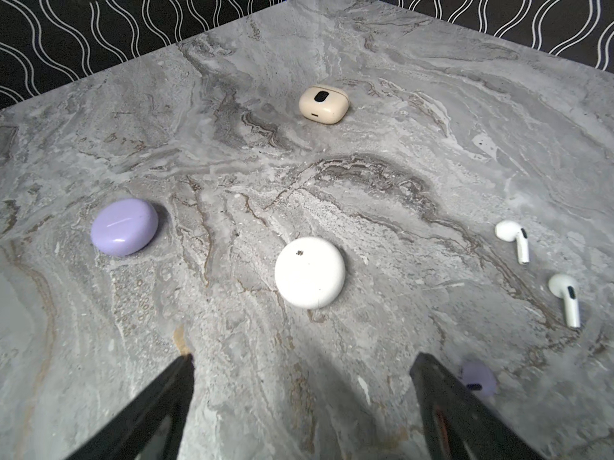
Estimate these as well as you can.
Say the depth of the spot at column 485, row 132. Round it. About 27 centimeters
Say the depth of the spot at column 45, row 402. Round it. About 16 centimeters
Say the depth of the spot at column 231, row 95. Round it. About 33 centimeters
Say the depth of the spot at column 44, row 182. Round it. About 26 centimeters
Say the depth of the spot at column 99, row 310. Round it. About 19 centimeters
